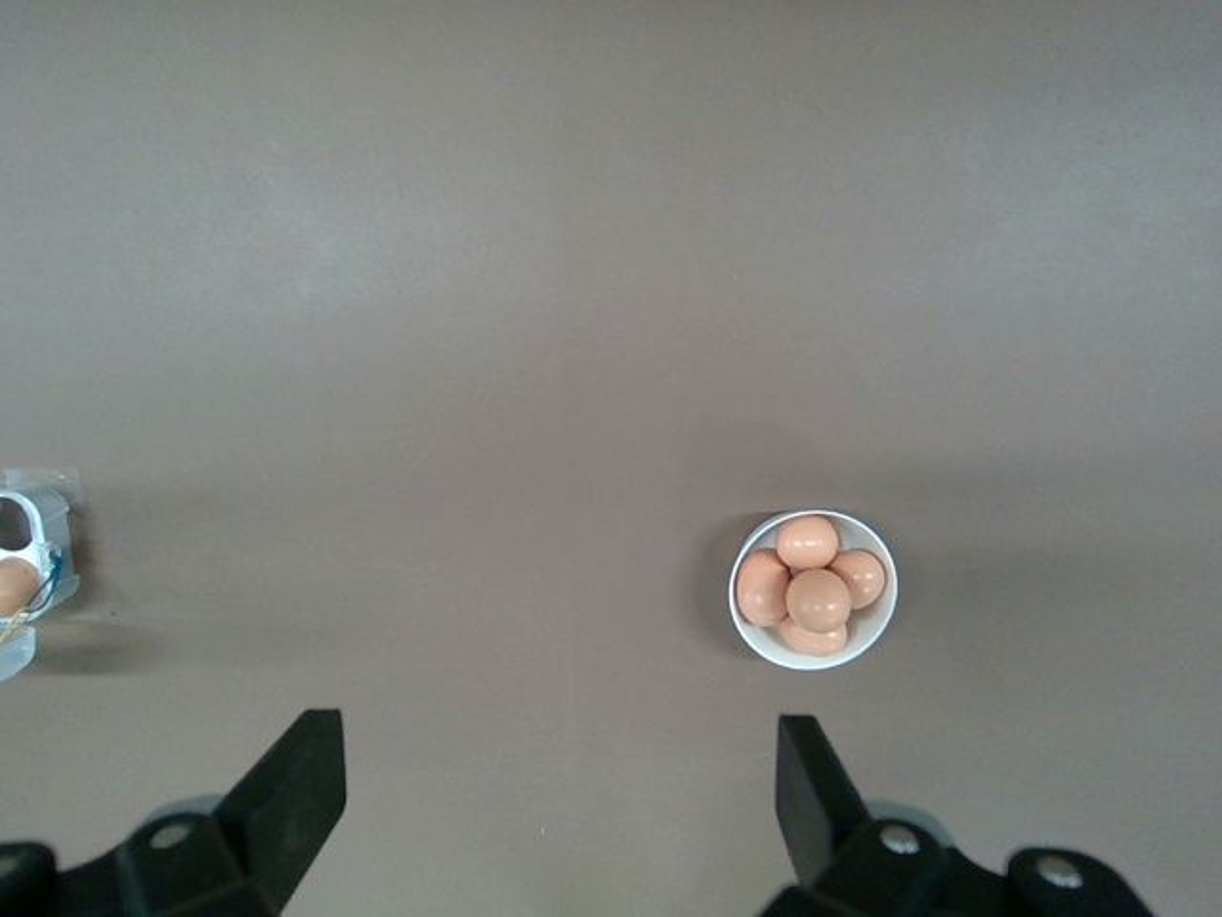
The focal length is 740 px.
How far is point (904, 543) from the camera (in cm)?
56.1
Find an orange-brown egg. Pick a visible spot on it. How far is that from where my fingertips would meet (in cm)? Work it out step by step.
Where the fingertips would meet: at (567, 730), depth ≈ 16.4 cm
Orange-brown egg: at (860, 568), depth ≈ 52.0 cm
Forward = object depth - fingertip depth = 52.0 - 16.4 = 35.6 cm
Right of the fingertips ≈ 18.3 cm
Down from the fingertips ≈ 1.5 cm
Total distance = √(forward² + right² + down²) = √(35.6² + 18.3² + 1.5²) = 40.1 cm
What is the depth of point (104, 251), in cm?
53.1
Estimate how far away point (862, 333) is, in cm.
53.3
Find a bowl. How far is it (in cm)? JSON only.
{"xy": [867, 621], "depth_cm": 53.0}
